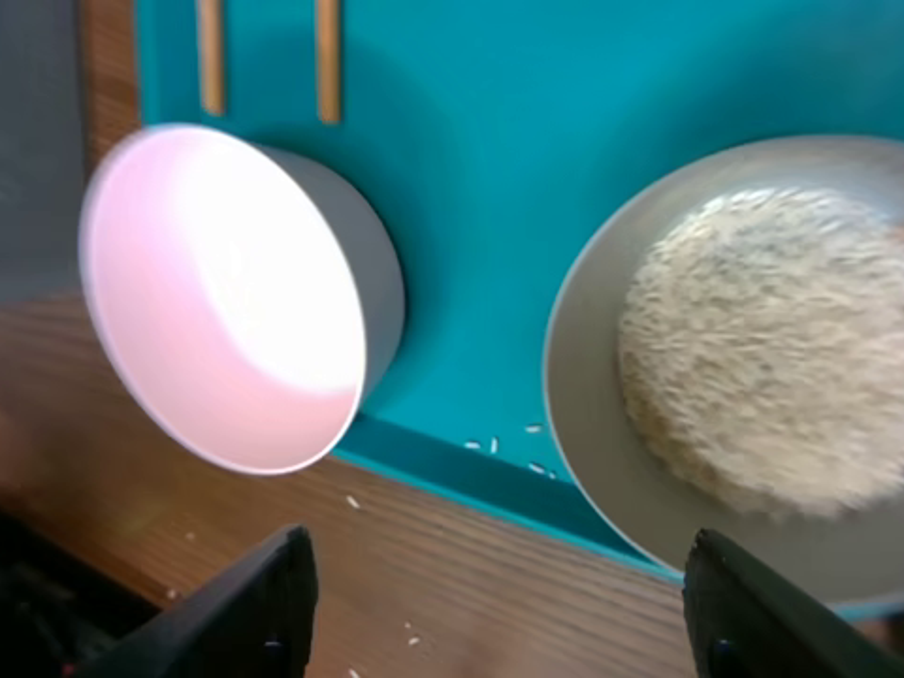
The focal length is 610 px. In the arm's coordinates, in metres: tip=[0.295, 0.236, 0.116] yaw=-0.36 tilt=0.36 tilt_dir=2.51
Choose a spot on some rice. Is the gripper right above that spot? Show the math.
Rice: at (801, 326)
Where the gripper would land: (615, 346)
Error right in the image ≈ 0.051 m
Error up in the image ≈ 0.010 m
Image right, in the arm's axes = (cos(yaw), sin(yaw)) = (cos(-0.36), sin(-0.36)) = (0.936, -0.352)
Image up, in the arm's axes = (-sin(yaw), cos(yaw)) = (0.352, 0.936)
Move = error right * image right + error up * image up = 0.051 * (0.936, -0.352) + 0.010 * (0.352, 0.936) = (0.051, -0.009) m
New position = tip + move = (0.295, 0.236) + (0.051, -0.009) = (0.346, 0.227) m
Distance to move = sqrt(0.051^2 + (-0.009)^2) = 0.052 m
Lined up (within 0.02 m)? 0.052 >= 0.02, so no
